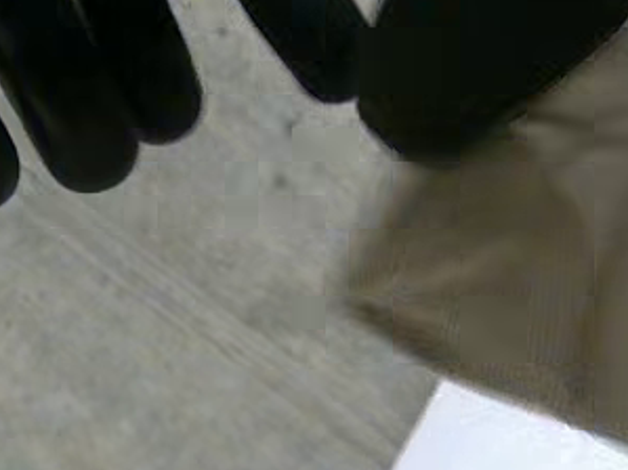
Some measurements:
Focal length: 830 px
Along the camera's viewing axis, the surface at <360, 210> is 0.55m out.
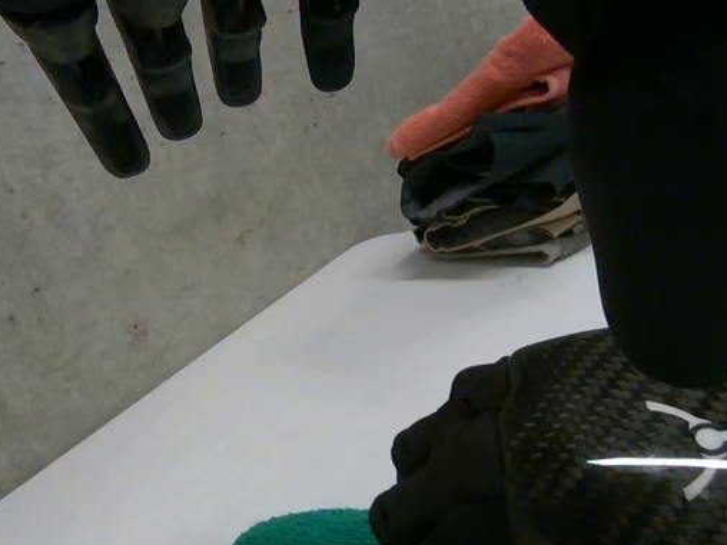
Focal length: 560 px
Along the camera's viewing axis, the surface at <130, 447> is 0.54m out.
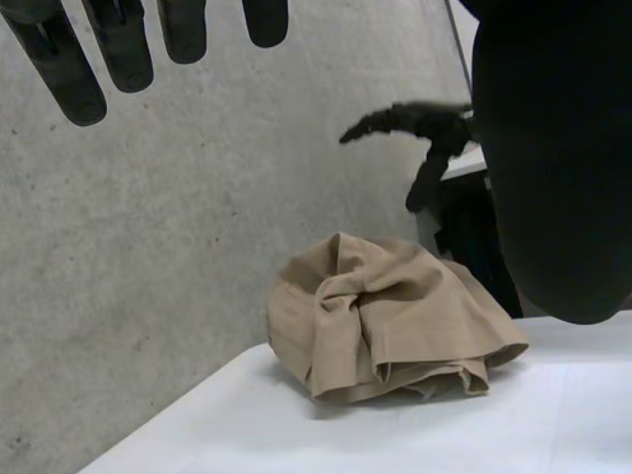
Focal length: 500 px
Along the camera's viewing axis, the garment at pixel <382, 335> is 0.56m out.
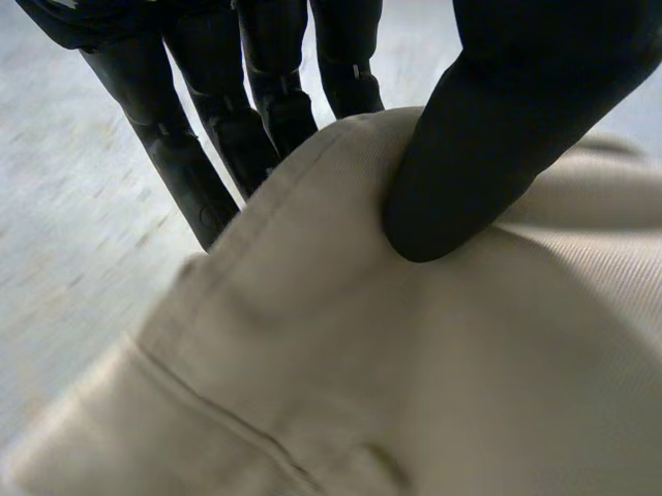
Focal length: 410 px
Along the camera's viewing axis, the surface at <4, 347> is 0.51m out.
